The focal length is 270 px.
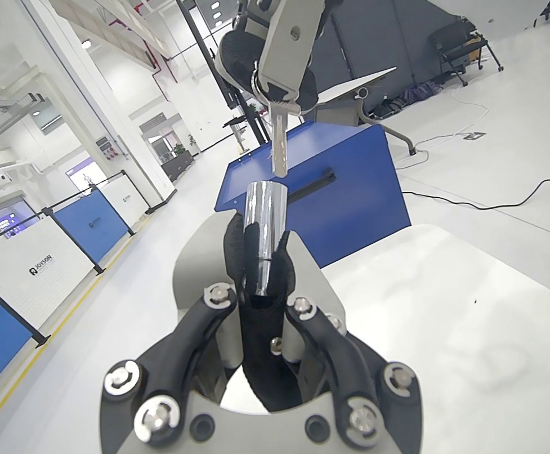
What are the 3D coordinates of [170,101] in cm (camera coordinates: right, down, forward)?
(-272.1, -327.4, 693.6)

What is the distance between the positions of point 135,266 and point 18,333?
52.06 inches

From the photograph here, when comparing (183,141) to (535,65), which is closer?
(535,65)

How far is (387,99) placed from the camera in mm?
3874

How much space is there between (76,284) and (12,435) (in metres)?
2.154

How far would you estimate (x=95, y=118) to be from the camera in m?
4.830

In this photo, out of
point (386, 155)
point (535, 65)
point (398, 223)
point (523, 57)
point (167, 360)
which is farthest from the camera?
point (523, 57)

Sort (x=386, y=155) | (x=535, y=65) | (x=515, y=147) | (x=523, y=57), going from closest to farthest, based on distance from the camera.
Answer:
(x=386, y=155)
(x=515, y=147)
(x=535, y=65)
(x=523, y=57)

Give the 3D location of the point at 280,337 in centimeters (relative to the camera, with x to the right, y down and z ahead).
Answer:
(0.2, 4.4, 10.6)

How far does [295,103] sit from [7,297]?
362.5 cm

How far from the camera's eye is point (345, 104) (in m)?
2.376

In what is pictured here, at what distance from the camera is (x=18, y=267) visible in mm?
2674

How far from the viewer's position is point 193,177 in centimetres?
672.9

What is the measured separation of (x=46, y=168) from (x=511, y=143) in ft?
23.150

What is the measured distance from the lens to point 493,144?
1.957m

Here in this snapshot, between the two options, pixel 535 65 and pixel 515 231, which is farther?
pixel 535 65

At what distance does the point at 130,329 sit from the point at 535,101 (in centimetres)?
378.6

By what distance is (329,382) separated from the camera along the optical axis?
0.233 ft

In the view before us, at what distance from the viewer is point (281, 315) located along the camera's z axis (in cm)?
10.5

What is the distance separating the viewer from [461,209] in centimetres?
153.5

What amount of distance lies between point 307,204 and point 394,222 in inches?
8.90

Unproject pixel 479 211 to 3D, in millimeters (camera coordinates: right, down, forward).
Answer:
(1102, -84, 1454)

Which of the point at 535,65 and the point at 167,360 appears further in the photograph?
the point at 535,65
